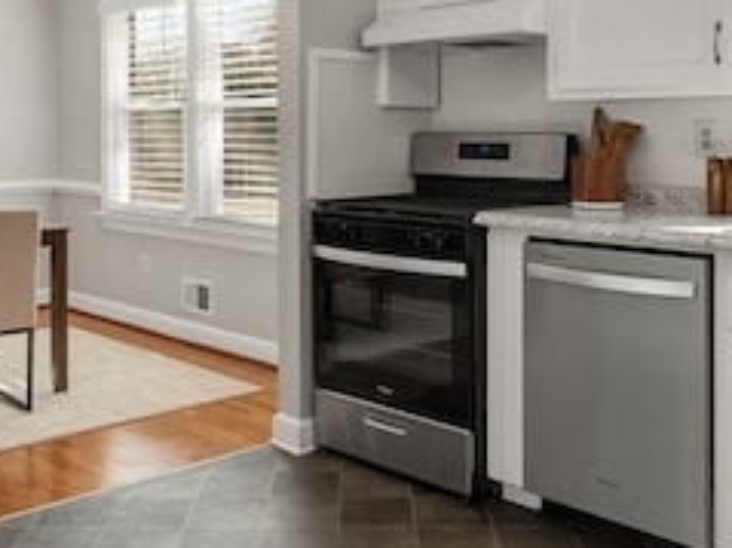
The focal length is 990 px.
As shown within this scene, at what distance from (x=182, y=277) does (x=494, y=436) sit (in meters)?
2.88

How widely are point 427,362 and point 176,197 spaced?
2.84 metres

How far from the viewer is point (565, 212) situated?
10.5ft

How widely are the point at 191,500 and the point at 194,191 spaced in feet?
8.20

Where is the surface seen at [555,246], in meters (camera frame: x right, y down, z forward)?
(0.56, -0.09, 2.94)

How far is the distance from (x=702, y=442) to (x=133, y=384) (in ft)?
9.24

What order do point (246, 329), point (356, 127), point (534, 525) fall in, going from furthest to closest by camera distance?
point (246, 329)
point (356, 127)
point (534, 525)

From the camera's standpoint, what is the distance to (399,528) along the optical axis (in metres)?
3.11

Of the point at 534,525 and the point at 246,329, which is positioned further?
the point at 246,329

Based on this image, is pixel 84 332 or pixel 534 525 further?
pixel 84 332

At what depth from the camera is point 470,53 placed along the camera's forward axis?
12.6 feet

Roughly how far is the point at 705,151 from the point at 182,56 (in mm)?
3276

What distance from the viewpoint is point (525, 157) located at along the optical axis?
3568mm

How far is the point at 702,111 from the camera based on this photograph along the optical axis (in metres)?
3.23

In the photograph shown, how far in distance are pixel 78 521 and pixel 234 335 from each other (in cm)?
222

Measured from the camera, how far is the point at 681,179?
331 cm

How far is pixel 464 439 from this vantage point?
129 inches

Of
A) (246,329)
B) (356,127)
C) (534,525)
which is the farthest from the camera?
(246,329)

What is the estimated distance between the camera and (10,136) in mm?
6580

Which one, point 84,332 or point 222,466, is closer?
point 222,466

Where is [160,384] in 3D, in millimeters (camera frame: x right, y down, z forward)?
(-965, 497, 4722)

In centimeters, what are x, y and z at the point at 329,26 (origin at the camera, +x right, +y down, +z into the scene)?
(-14, -95, 366)

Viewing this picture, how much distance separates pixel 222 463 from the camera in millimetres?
3660
